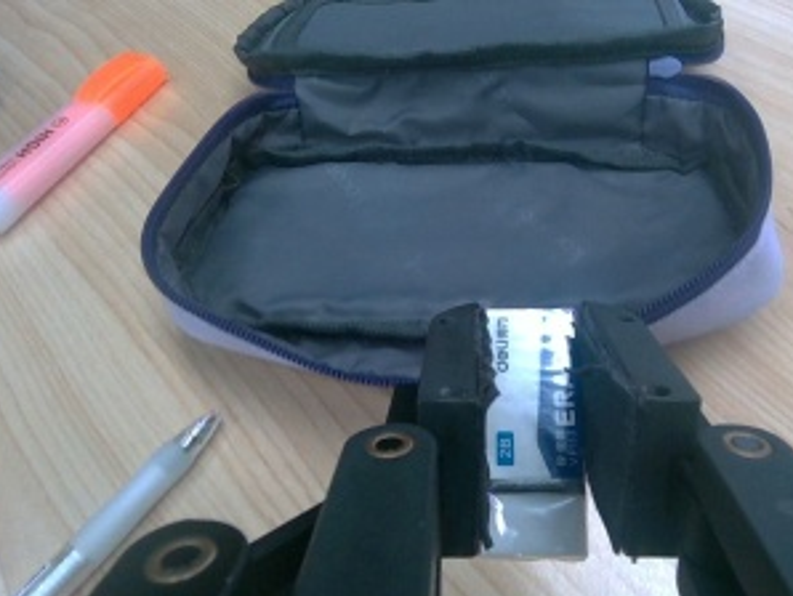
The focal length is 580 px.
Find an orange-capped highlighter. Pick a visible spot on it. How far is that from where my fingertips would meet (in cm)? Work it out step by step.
Where the fingertips would meet: at (525, 363), depth ≈ 11.2 cm
Orange-capped highlighter: at (6, 192), depth ≈ 24.3 cm
Forward = object depth − fingertip depth = 24.3 − 11.2 = 13.1 cm
Right of the fingertips ≈ -21.0 cm
Down from the fingertips ≈ -6.2 cm
Distance = √(forward² + right² + down²) = √(13.1² + (-21.0)² + (-6.2)²) = 25.5 cm
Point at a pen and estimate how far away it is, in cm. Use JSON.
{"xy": [115, 520], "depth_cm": 17.4}
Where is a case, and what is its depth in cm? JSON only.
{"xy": [480, 152], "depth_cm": 24.6}
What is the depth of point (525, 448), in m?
0.096
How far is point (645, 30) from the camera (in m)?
0.236
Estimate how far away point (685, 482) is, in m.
0.076
